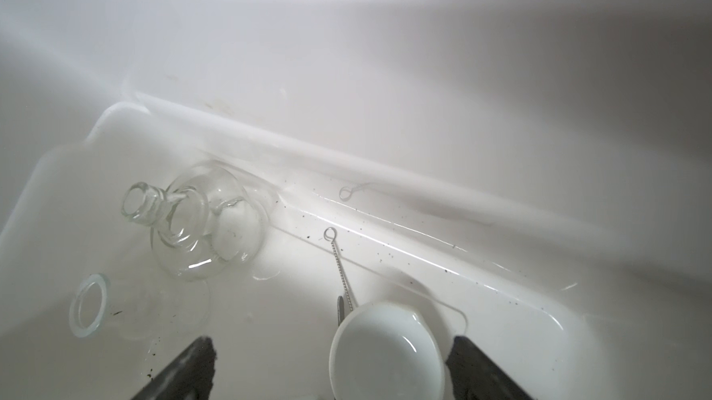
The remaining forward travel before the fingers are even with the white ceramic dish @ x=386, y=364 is 4.7cm.
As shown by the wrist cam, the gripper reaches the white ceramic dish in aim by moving down.
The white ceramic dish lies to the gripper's right.
